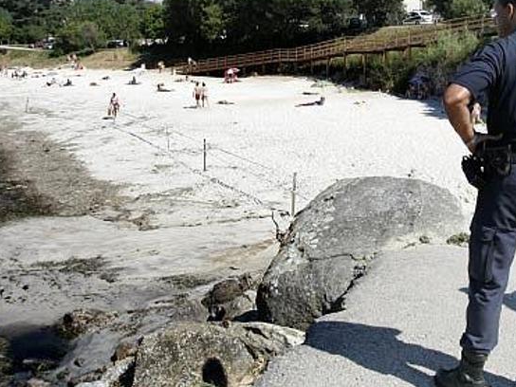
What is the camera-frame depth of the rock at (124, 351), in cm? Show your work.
Edge pixels: (110, 356), (137, 347)
Physical span across the view ≈ 27.2 cm
Span in the image = √((137 − 110)² + (356 − 347)²) = 28 px
Focal length ≈ 710 px
Distance = focal length × physical span / span in the image = 710 × 27.2 / 28 = 689.7 cm
